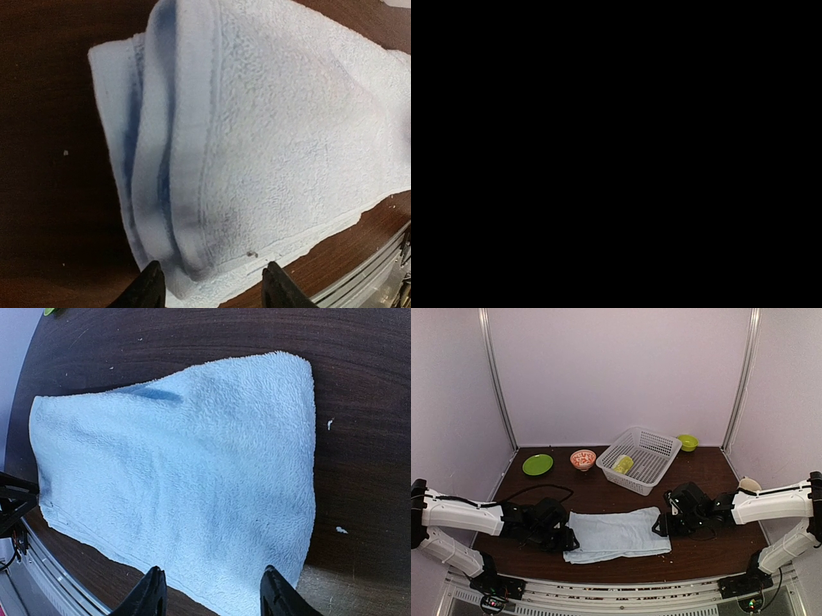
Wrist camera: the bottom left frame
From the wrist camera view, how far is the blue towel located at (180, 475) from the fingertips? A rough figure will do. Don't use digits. eight centimetres
